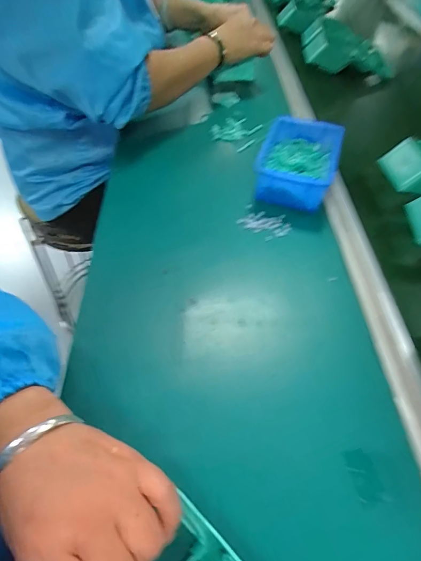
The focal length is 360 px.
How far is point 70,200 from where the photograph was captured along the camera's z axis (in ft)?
2.373

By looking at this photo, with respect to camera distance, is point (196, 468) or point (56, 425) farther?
point (196, 468)

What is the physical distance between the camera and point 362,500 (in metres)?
0.280

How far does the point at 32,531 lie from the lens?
0.186 metres

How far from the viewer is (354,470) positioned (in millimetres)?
289

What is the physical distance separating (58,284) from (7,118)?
2.063 ft

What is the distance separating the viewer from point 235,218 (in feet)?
1.542

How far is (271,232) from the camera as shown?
45.5 cm

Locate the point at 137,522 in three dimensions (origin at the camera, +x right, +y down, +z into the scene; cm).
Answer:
(-4.1, 13.5, 20.4)

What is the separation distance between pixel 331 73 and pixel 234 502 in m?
0.843

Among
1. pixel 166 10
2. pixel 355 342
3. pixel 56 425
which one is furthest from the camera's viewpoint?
pixel 166 10

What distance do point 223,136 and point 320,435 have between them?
469 mm

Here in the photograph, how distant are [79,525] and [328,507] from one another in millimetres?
193

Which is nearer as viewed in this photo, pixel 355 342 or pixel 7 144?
pixel 355 342

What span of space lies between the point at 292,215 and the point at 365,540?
1.128 ft

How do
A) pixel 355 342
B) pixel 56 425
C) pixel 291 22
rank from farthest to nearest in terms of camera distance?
pixel 291 22, pixel 355 342, pixel 56 425

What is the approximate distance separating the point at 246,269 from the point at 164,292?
9.8 cm

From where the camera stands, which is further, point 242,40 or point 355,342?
point 242,40

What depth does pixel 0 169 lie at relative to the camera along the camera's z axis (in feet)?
2.536

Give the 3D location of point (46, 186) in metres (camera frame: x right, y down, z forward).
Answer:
(-0.317, -0.182, 0.701)

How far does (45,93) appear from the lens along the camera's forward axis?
52.1 cm

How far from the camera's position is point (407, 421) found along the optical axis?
12.32 inches

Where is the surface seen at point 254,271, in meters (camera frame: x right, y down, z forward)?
(0.051, -0.011, 0.419)
